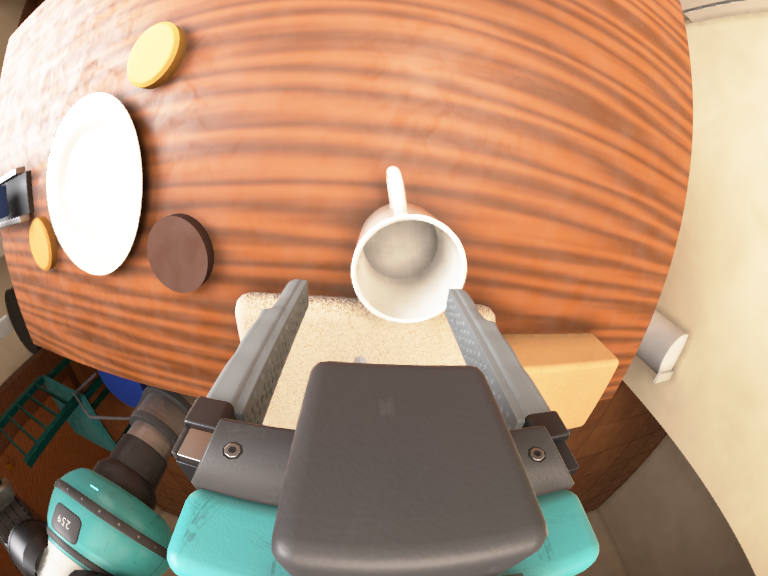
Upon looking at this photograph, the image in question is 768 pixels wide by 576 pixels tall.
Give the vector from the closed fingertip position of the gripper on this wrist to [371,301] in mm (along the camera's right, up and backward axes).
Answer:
(-7, -6, -72)

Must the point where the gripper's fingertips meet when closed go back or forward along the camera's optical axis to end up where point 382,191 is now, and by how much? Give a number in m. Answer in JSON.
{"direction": "forward", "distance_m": 0.115}

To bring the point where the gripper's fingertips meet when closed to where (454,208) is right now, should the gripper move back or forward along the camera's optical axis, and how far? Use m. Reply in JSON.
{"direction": "forward", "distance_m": 0.124}

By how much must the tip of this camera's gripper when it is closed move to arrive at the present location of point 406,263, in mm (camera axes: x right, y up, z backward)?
(27, 31, -140)

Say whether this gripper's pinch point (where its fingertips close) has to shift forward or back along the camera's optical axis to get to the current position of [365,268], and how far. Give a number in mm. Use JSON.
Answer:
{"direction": "forward", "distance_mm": 113}

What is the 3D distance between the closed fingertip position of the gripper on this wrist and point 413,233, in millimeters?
145

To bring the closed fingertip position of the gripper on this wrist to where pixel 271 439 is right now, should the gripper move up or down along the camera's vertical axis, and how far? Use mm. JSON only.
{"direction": "down", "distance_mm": 27}

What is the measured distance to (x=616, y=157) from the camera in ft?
0.866

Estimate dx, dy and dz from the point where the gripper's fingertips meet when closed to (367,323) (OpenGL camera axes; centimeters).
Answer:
(-1.3, -3.1, -13.0)

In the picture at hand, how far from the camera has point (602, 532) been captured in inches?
94.09

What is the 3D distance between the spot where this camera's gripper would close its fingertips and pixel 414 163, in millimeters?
169

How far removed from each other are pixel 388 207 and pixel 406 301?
0.088 m

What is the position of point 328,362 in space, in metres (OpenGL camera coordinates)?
(-0.010, -0.013, -0.049)

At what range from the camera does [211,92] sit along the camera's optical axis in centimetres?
22.7

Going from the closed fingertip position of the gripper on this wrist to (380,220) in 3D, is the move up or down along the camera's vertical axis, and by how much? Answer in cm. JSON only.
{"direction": "up", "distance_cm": 5.6}

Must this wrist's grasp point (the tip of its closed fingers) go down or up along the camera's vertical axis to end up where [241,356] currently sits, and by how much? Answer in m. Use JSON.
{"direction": "down", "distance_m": 0.019}

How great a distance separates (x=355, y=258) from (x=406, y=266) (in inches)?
4.12

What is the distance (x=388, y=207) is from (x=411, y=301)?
8.9cm

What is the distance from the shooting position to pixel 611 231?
304 mm

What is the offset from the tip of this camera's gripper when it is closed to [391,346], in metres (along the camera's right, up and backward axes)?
(0.011, -0.057, -0.142)
